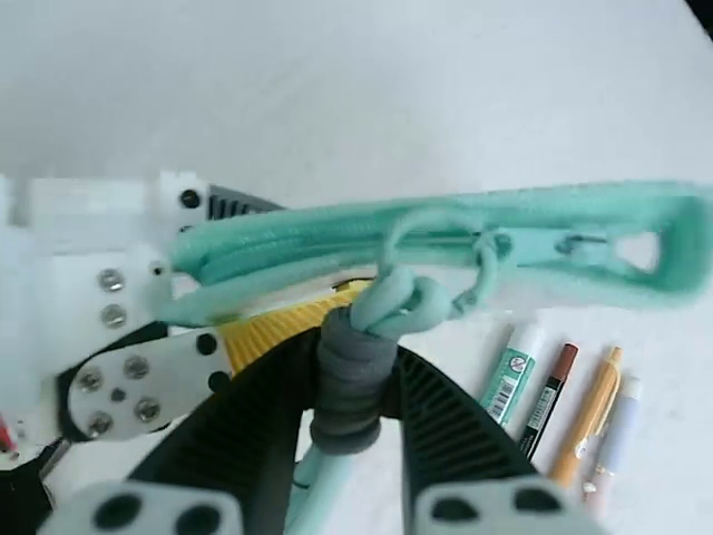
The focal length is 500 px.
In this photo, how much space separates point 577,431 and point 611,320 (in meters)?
0.080

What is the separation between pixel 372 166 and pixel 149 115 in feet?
0.473

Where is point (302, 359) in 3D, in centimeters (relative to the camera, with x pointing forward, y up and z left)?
(12.5, -2.3, 1.6)

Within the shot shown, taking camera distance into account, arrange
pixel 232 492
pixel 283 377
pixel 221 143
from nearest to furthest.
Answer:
1. pixel 232 492
2. pixel 283 377
3. pixel 221 143

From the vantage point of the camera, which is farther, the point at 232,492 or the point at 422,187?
the point at 422,187

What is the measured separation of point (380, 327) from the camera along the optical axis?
0.115 meters

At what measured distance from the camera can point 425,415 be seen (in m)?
0.103

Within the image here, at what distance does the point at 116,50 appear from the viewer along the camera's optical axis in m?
0.318

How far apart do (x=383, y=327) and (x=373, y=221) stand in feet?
0.082

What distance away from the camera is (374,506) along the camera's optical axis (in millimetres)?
305

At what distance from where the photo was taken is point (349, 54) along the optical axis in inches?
13.65

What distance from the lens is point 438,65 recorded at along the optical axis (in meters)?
0.357

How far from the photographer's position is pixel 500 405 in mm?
311

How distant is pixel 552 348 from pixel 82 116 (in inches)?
13.14

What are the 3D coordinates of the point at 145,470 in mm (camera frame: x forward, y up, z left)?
(84, -34, 37)

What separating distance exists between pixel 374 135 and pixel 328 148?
0.034 metres

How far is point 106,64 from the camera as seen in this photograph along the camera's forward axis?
0.316 meters

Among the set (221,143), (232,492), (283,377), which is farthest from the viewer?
(221,143)

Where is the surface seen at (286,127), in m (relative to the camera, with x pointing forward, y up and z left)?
(0.331, 0.092, 0.054)

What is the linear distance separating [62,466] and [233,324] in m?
0.199

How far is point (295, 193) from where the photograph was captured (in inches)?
12.80

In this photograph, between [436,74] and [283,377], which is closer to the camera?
[283,377]
